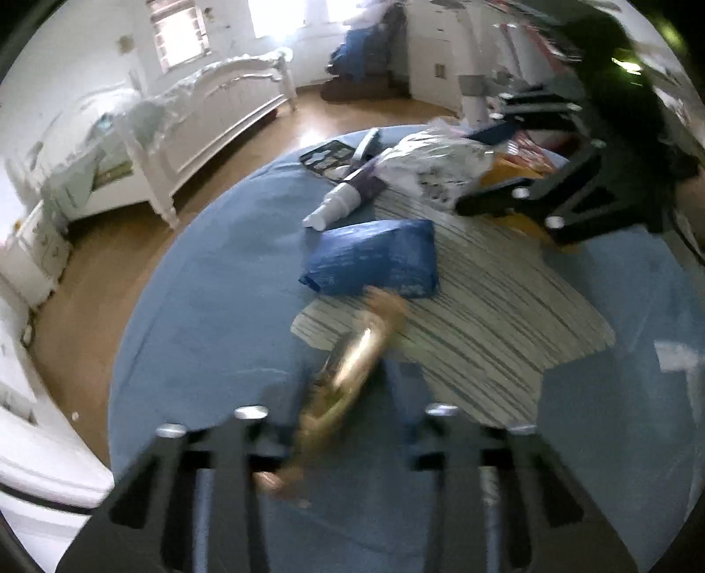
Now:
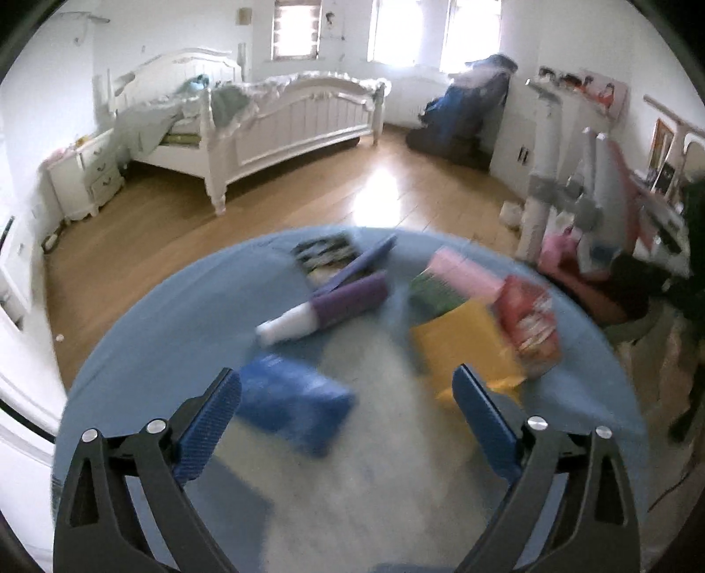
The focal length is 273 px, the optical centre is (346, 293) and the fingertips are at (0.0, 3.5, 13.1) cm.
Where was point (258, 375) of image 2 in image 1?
[339, 242]
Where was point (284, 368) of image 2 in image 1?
[360, 224]
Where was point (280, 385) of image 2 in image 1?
[367, 235]
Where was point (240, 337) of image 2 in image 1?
[288, 238]
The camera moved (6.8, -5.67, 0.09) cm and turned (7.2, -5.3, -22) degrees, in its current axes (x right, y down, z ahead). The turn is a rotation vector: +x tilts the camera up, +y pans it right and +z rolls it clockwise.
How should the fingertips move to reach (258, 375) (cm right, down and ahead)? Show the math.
Match in image 1: (339, 242)
Lens distortion: small
Without the rotation = (339, 242) rotated by (-7.2, 5.3, 22) degrees = (377, 282)
Disparity in x = 377 - 258 = 119 px
Pixels from centre = 377 - 346 = 31 px
Depth = (focal length * move right - pixels from centre * move ahead) / disparity = (273 * 6.8 - 31 * 0.09) / 119 = (1856.4 - 2.79) / 119 = 1853.61 / 119 = 15.6 cm
Right of the camera: about -5.4 cm
Down from the camera: about 5.0 cm
Offset = (right, down, depth) - fingertips = (-5.4, 5.0, 15.6) - (0.0, 3.5, 13.1) = (-5.4, 1.5, 2.5) cm
Between the fingers? no
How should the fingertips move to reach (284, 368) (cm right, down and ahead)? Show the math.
Match in image 1: (360, 224)
Lens distortion: small
Without the rotation = (360, 224) rotated by (-7.2, 5.3, 22) degrees = (403, 273)
Disparity in x = 403 - 284 = 119 px
Pixels from centre = 403 - 346 = 57 px
Depth = (focal length * move right - pixels from centre * move ahead) / disparity = (273 * 6.8 - 57 * 0.09) / 119 = (1856.4 - 5.13) / 119 = 1851.27 / 119 = 15.6 cm
Right of the camera: about -3.7 cm
Down from the camera: about 4.5 cm
Offset = (right, down, depth) - fingertips = (-3.7, 4.5, 15.6) - (0.0, 3.5, 13.1) = (-3.7, 1.0, 2.5) cm
Between the fingers? no
